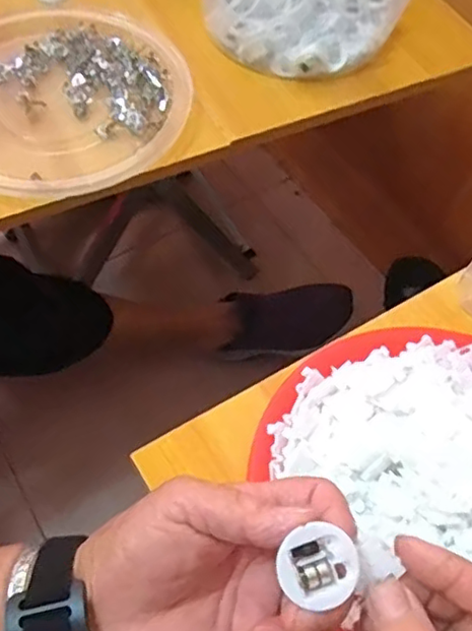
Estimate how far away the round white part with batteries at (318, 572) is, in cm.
25.3
